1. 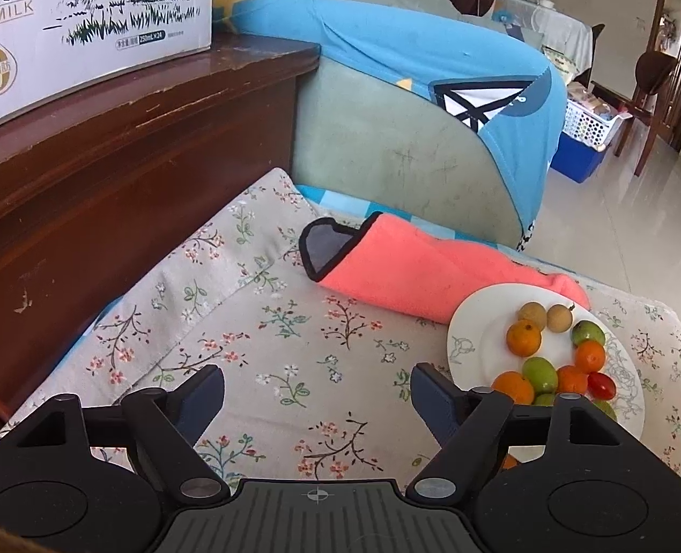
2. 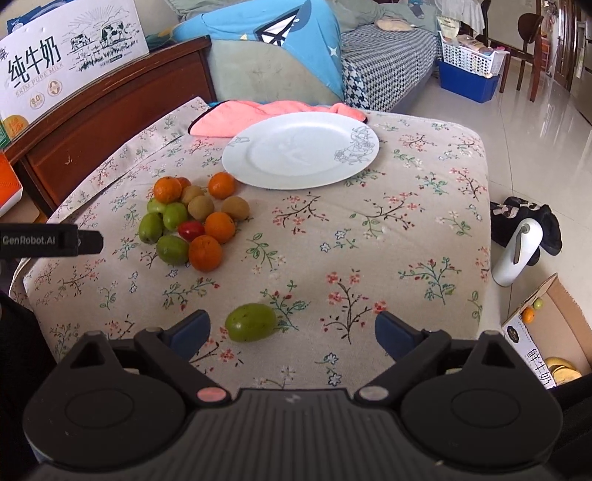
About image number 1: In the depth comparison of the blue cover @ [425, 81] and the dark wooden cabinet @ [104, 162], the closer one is the dark wooden cabinet.
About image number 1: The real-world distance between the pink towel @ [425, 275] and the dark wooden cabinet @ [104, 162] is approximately 27.5 centimetres.
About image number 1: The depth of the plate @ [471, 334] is 31.7 centimetres.
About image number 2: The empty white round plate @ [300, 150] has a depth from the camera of 34.8 centimetres.
